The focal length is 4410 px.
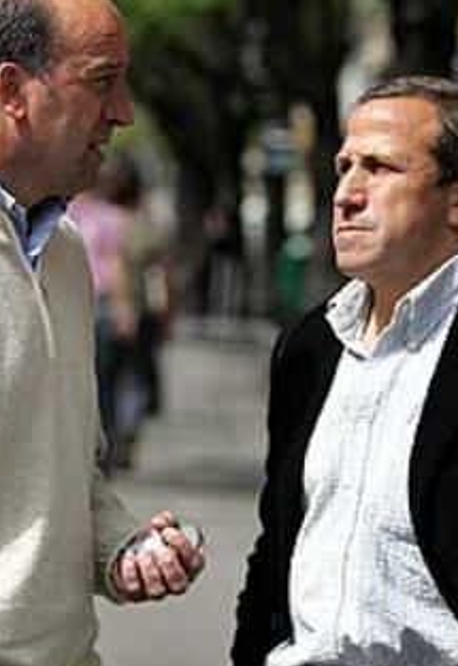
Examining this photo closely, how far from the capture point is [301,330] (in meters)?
6.24

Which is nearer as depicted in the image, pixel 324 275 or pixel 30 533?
pixel 30 533

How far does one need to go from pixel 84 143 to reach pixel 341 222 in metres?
0.53

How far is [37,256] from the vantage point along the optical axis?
5.66m

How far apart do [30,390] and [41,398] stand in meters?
0.03

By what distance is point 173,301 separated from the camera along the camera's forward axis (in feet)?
111

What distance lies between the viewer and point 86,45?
5575 mm

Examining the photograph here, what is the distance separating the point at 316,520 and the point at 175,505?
19198 millimetres

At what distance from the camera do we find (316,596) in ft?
19.4

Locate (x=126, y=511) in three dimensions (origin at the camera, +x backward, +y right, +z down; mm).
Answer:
(-5816, -135, 236)

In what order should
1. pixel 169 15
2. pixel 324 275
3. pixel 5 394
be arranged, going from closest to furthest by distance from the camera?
pixel 5 394 → pixel 324 275 → pixel 169 15

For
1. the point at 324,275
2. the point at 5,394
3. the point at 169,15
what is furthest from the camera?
the point at 169,15

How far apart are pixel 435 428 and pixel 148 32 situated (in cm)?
6823

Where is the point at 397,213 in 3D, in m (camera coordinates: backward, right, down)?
(-5.94, 0.23, -0.16)

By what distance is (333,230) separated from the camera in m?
6.01

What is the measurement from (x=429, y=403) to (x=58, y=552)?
2.03ft

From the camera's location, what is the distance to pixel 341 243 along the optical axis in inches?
236

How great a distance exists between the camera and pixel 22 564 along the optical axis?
546 cm

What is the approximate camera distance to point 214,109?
79.7 meters

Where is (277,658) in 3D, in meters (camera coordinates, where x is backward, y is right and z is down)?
(-6.02, 0.07, 0.45)

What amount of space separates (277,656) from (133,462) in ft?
74.3

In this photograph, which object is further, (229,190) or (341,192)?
(229,190)
